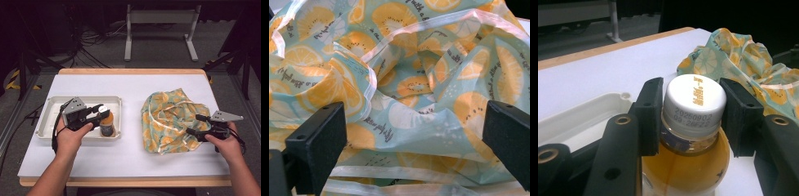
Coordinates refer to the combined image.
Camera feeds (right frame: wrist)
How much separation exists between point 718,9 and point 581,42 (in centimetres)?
135.1

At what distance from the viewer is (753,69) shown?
0.326 meters

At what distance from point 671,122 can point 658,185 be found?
4.3 cm

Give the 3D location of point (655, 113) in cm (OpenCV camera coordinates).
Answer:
(-0.6, 0.7, 7.9)

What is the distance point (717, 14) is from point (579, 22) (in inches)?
59.60

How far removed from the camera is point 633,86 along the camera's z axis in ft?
1.153

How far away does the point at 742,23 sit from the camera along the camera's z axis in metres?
1.204

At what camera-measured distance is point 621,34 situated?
2.039m

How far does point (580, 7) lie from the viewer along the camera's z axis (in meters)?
1.536

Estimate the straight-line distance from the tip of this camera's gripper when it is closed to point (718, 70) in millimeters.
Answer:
184

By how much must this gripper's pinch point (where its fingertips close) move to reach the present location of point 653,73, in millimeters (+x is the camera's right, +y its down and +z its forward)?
(-44, -50, 287)

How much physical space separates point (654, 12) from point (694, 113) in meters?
2.862

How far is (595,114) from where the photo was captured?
10.81 inches

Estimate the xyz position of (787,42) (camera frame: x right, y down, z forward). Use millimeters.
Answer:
(735, -339, 1038)

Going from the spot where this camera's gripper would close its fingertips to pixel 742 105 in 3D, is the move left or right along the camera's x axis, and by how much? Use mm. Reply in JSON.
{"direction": "right", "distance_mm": 22}

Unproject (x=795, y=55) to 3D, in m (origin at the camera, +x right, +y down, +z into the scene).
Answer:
(0.275, -0.091, 0.365)

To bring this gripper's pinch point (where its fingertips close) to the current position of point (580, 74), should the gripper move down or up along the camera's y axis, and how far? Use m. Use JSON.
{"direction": "up", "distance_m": 0.042}

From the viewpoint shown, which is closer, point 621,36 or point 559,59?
point 559,59

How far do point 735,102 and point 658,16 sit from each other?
285.2cm

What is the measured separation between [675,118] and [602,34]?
2.150 meters

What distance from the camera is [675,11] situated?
1.500 meters

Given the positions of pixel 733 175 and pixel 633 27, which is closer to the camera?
pixel 733 175

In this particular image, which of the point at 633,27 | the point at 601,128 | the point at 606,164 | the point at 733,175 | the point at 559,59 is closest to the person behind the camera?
the point at 606,164

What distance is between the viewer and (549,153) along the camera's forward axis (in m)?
0.061

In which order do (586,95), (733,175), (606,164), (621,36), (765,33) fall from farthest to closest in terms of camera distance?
(621,36), (765,33), (586,95), (733,175), (606,164)

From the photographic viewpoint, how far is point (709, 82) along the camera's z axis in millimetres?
103

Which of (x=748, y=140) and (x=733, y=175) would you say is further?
(x=733, y=175)
